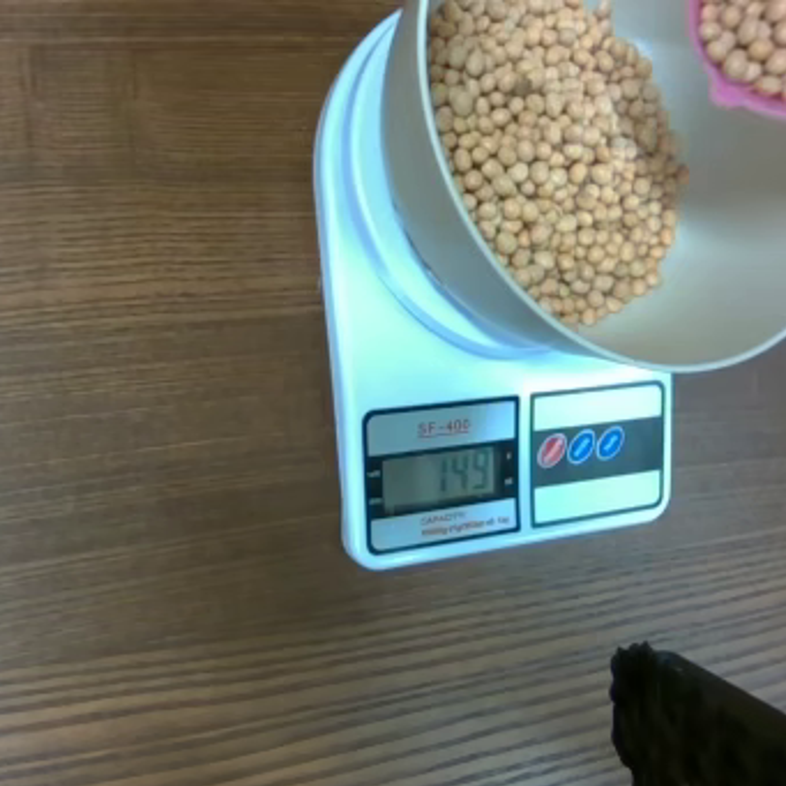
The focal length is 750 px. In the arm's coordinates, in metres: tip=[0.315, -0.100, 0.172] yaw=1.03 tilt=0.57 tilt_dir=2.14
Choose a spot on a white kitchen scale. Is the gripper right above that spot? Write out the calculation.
White kitchen scale: at (501, 434)
Spot straight below the gripper: (143, 530)
Error right in the image ≈ 0.135 m
Error up in the image ≈ 0.037 m
Image right, in the arm's axes = (cos(yaw), sin(yaw)) = (cos(1.03), sin(1.03)) = (0.515, 0.857)
Image up, in the arm's axes = (-sin(yaw), cos(yaw)) = (-0.857, 0.515)
Move = error right · image right + error up · image up = 0.135 · (0.515, 0.857) + 0.037 · (-0.857, 0.515) = (0.038, 0.135) m
Goal = tip + move = (0.315, -0.100) + (0.038, 0.135) = (0.353, 0.035) m
Distance to move = √(0.038² + 0.135²) = 0.140 m
Lined up (within 0.02 m)? 0.140 ≥ 0.02, so no
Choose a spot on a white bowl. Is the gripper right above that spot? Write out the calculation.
White bowl: at (773, 203)
Spot straight below the gripper: (143, 530)
Error right in the image ≈ 0.211 m
Error up in the image ≈ 0.119 m
Image right, in the arm's axes = (cos(yaw), sin(yaw)) = (cos(1.03), sin(1.03)) = (0.515, 0.857)
Image up, in the arm's axes = (-sin(yaw), cos(yaw)) = (-0.857, 0.515)
Move = error right · image right + error up · image up = 0.211 · (0.515, 0.857) + 0.119 · (-0.857, 0.515) = (0.007, 0.242) m
Goal = tip + move = (0.315, -0.100) + (0.007, 0.242) = (0.322, 0.142) m
Distance to move = √(0.007² + 0.242²) = 0.242 m
Lined up (within 0.02 m)? 0.242 ≥ 0.02, so no
